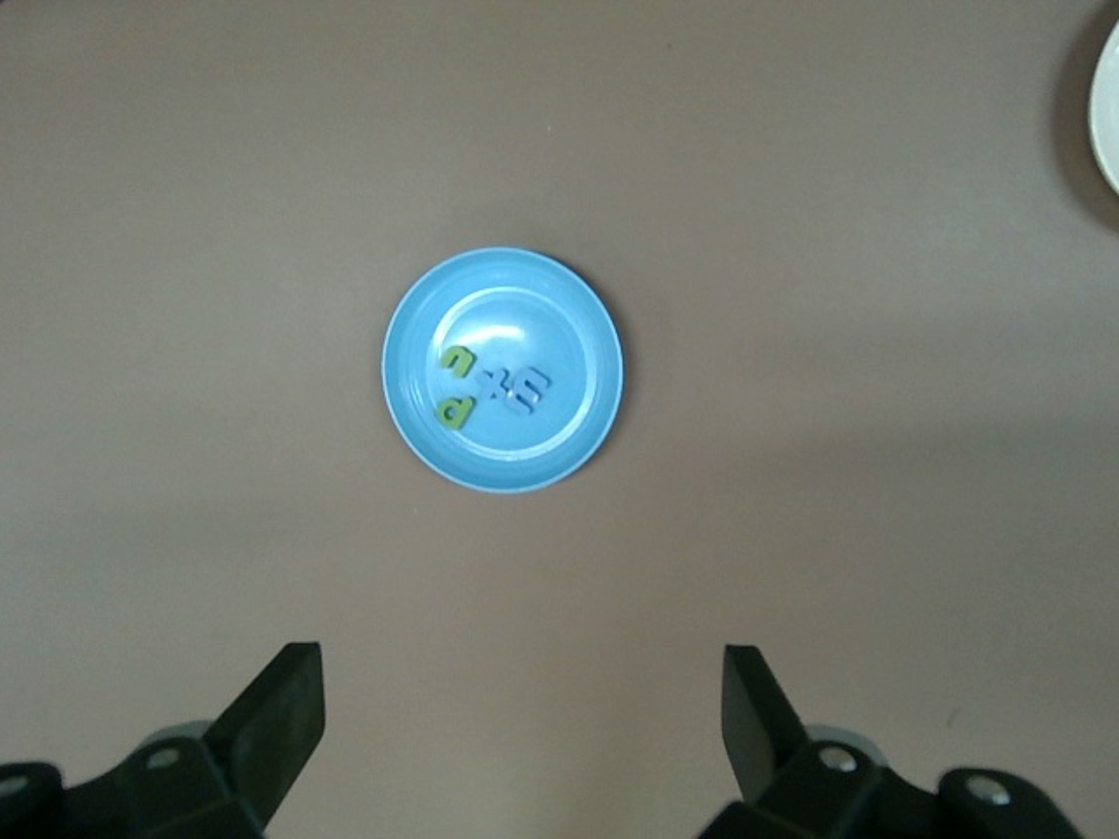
the blue plate width across (millimeters): 199
the blue plate camera distance (millimeters): 569
